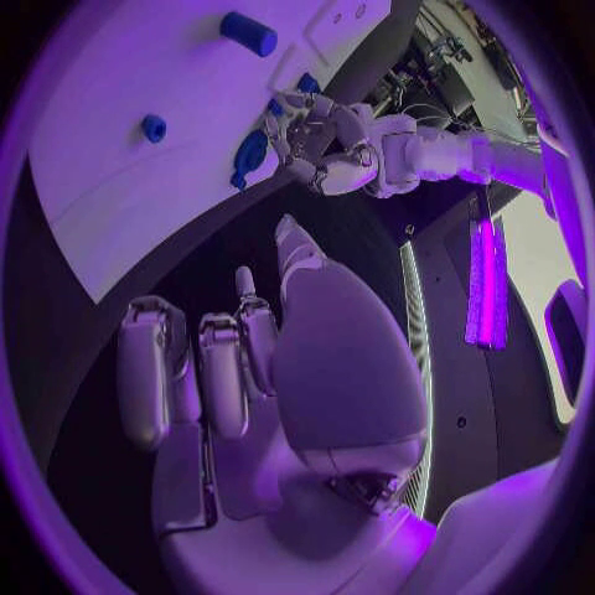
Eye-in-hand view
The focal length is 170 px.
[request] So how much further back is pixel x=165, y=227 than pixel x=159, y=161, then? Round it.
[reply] 7 centimeters
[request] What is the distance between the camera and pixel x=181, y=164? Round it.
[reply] 12 centimeters
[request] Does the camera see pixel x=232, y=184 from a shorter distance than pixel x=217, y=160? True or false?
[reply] false
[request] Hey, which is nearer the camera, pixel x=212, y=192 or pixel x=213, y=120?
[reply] pixel x=213, y=120
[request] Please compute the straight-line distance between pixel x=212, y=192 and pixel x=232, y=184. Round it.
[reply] 4 centimeters
